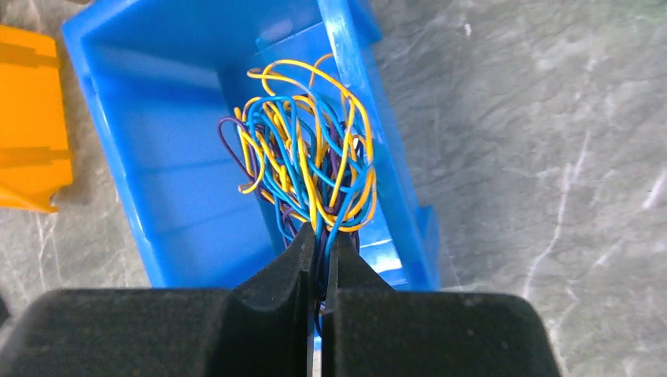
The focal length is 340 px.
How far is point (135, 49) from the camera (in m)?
0.199
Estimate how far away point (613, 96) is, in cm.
20.4
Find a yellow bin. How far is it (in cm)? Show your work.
Location: (35, 155)
Edges: (36, 34), (36, 210)
Size in pixels = 210 − 34 = 176 px
True size ≈ 16.4 cm
Distance = focal length × true size / size in pixels = 340 × 16.4 / 176 = 31.7 cm
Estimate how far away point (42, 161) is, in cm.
32.0
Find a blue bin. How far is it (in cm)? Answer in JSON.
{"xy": [165, 53], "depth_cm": 21.2}
